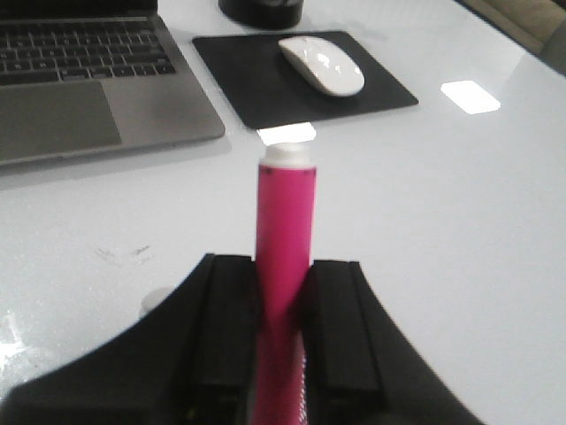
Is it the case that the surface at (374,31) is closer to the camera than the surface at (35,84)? No.
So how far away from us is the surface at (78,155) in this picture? About 314 mm.
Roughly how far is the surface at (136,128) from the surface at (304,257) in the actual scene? About 274 mm.
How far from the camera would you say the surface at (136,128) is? About 344 mm.
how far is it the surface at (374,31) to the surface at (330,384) About 579 mm.
